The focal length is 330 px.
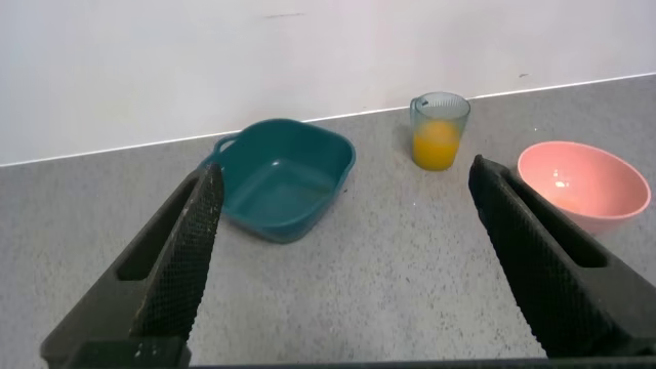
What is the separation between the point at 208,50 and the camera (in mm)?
543

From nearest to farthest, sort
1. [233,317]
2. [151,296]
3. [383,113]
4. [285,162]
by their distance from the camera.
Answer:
[151,296] → [233,317] → [285,162] → [383,113]

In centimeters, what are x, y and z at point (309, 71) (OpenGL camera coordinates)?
(-2.3, 20.3, -59.9)

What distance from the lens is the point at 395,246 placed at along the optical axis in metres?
0.482

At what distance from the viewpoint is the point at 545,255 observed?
8.0 cm

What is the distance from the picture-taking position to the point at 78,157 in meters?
0.657

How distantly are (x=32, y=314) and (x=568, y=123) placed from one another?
0.933 metres

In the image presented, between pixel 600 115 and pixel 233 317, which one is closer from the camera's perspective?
pixel 233 317

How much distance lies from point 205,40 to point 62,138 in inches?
13.53

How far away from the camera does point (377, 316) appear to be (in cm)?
42.1

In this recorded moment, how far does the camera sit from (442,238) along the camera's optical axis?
0.485 m

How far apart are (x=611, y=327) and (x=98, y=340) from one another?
97 millimetres

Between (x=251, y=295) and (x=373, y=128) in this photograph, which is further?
(x=373, y=128)

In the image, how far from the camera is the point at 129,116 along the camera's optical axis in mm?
604

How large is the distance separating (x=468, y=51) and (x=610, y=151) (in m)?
0.300

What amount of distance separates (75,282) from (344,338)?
0.401 m

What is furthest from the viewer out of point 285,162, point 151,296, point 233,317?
point 285,162

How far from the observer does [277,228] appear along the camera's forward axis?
1.437 feet

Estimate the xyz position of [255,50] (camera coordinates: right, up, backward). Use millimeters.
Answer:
(-111, 223, -556)

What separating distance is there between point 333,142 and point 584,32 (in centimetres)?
55.8

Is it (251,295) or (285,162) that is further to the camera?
(285,162)

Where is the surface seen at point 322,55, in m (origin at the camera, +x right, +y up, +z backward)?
(0.001, 0.224, -0.581)

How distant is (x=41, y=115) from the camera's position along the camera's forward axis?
1.883 feet
